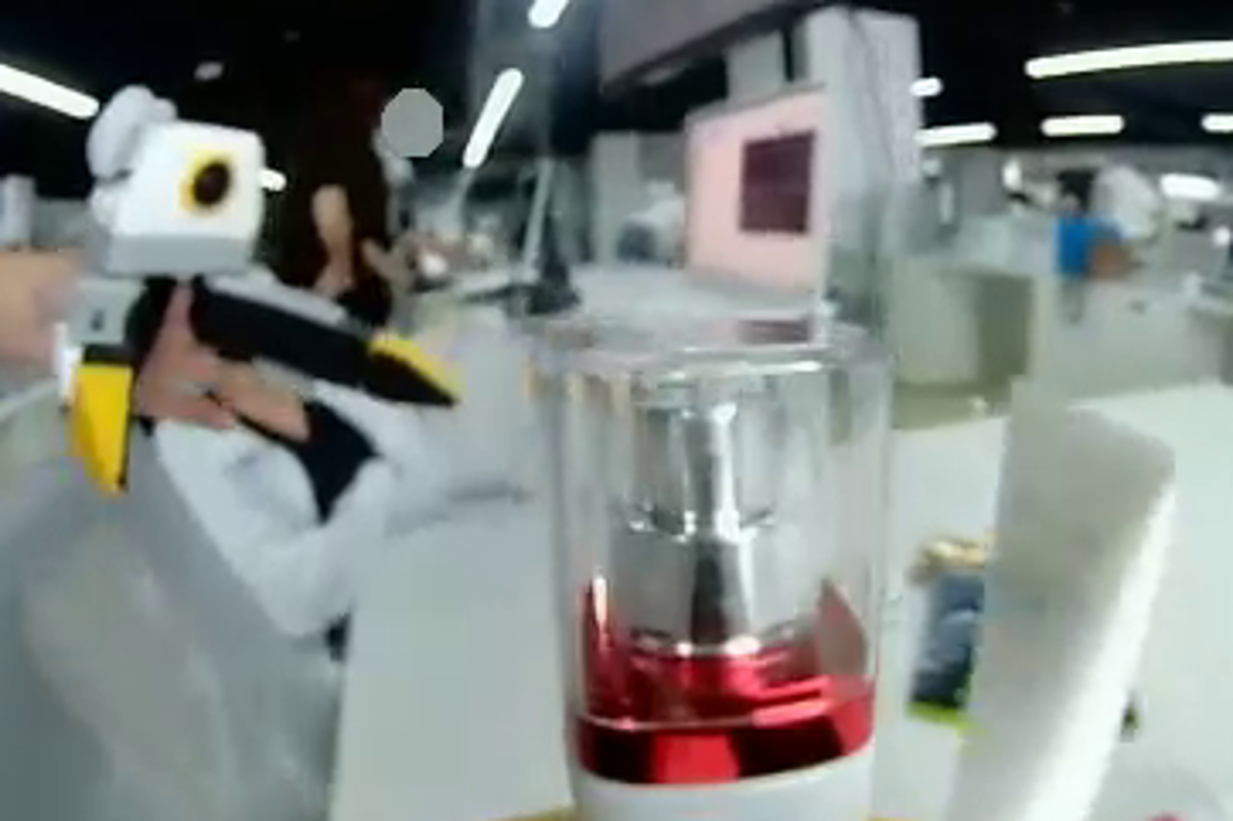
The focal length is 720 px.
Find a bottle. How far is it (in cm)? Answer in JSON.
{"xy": [720, 447], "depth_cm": 6.9}
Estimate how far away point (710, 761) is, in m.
0.074
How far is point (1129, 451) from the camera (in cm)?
12.6
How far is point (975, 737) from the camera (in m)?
0.180
